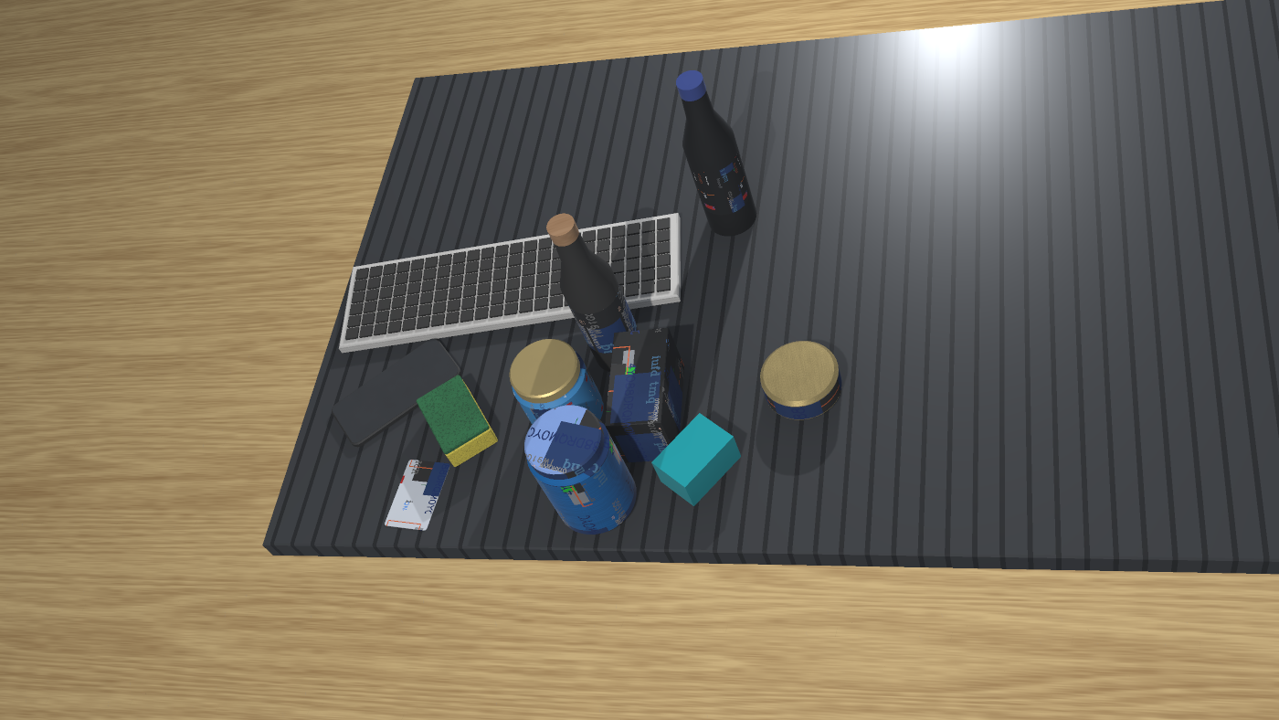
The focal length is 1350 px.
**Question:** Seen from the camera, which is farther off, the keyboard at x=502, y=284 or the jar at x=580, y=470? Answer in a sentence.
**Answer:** That would be the keyboard.

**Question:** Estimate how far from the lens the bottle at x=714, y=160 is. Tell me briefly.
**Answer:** Estimated at 5.0 feet.

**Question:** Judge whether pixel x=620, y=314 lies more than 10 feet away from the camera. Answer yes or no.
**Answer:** No

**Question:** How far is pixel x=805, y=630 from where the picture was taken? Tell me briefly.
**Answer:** 7.1 feet or so.

